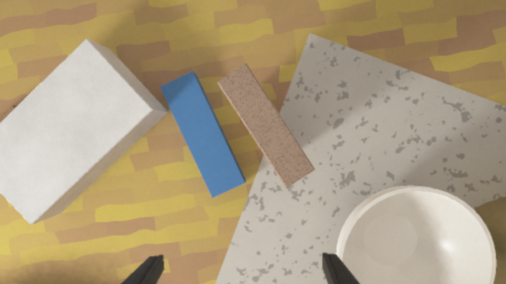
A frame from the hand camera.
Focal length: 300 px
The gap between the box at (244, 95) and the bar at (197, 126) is 26 millimetres.
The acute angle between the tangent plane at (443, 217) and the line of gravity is 37°.
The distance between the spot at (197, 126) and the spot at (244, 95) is 118 millimetres.
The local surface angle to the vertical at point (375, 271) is 52°.
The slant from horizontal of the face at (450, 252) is 51°.
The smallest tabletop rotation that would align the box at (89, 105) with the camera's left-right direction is 43°.
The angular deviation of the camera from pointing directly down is 4°.
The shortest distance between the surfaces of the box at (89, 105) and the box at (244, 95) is 67 millimetres.
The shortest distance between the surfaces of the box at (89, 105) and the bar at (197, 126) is 6 millimetres.
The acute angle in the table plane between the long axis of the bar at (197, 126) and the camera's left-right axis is 65°.
